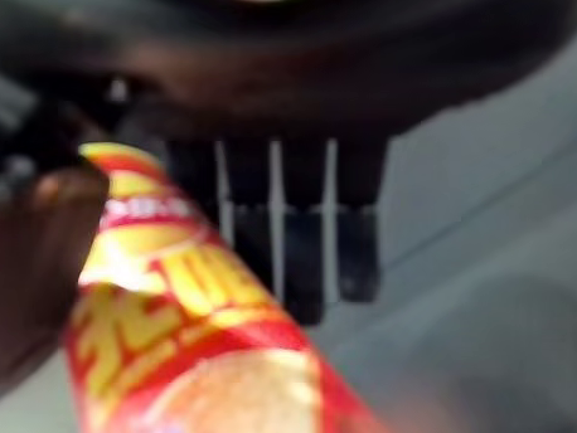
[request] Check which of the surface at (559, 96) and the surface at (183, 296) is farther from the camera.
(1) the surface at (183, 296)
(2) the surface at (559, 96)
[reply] 2
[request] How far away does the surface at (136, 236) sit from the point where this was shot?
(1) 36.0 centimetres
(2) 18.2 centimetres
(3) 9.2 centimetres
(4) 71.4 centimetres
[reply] 3
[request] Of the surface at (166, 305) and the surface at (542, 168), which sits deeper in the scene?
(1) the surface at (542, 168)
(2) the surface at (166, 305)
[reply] 1
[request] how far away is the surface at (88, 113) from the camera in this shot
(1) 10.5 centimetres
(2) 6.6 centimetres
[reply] 2
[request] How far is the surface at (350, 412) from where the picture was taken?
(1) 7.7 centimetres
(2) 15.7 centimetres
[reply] 1
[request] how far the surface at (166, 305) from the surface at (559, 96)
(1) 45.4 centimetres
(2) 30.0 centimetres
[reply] 2
